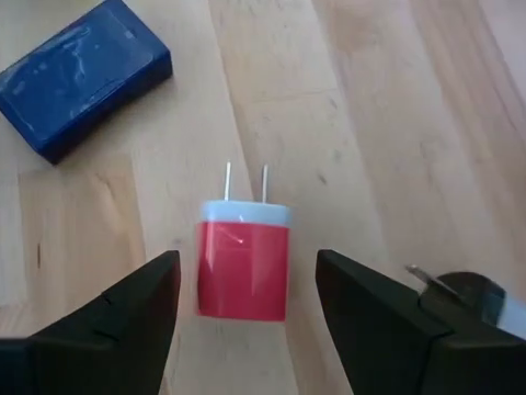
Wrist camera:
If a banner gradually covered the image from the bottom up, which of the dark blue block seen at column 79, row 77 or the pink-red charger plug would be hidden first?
the pink-red charger plug
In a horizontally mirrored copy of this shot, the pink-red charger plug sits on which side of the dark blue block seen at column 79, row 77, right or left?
left
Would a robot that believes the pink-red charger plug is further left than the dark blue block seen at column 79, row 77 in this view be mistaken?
yes
